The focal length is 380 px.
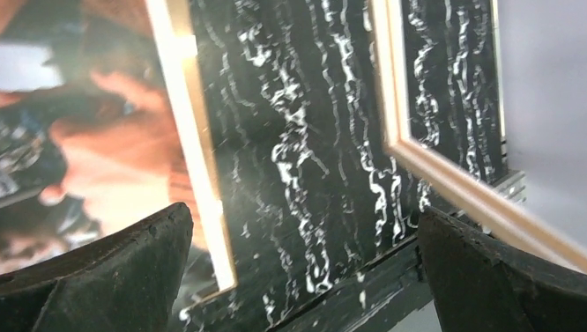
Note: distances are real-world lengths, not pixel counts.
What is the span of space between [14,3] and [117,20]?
0.073m

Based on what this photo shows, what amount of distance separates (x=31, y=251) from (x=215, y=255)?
0.163 m

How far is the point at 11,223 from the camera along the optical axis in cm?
31.0

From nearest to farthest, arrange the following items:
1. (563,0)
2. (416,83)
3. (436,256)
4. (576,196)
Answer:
(436,256), (416,83), (563,0), (576,196)

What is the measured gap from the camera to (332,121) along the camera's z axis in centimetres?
49.7

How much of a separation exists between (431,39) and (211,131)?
0.402 metres

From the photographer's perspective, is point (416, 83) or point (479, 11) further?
point (479, 11)

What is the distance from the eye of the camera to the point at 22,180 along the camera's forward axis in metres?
0.311

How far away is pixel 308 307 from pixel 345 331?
8.6 centimetres

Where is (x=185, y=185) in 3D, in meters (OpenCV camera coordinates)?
(-0.108, 0.019, 0.388)

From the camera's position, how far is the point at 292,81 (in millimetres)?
456

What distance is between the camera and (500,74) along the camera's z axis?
2.423 ft

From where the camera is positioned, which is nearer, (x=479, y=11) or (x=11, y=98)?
(x=11, y=98)

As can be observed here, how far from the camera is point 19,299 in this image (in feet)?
0.207

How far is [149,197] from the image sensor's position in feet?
1.212

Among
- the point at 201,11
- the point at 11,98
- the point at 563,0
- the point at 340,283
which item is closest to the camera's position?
the point at 11,98

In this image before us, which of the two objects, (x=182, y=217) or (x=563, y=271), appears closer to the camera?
(x=563, y=271)

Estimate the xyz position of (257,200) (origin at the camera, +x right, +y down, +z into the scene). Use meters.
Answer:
(-0.041, 0.040, 0.444)

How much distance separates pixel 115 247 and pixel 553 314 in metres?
0.097

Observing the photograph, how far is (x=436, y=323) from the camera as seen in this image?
2.252 feet

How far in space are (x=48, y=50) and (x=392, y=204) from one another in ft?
1.539

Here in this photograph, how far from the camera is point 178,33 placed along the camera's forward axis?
370mm

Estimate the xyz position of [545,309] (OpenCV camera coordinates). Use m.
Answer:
(0.046, 0.026, 0.067)
